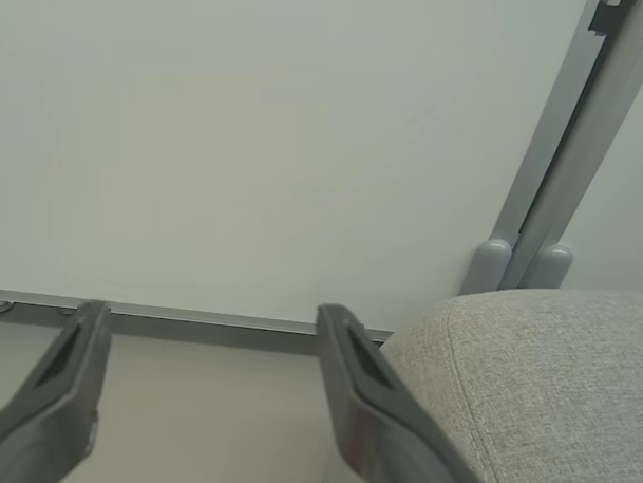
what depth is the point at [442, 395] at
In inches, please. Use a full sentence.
The camera sees the point at [442, 395] at a depth of 12.6 in.

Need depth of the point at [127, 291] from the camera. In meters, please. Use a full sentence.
The estimated depth of the point at [127, 291] from the camera is 0.660 m.

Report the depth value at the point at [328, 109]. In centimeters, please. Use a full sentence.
The point at [328, 109] appears at a camera distance of 56.0 cm.

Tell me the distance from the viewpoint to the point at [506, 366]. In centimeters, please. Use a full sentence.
The point at [506, 366] appears at a camera distance of 32.3 cm.

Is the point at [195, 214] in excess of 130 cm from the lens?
no

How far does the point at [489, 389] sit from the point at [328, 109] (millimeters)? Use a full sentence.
The 3D distance between the point at [328, 109] and the point at [489, 389] comes to 343 mm.

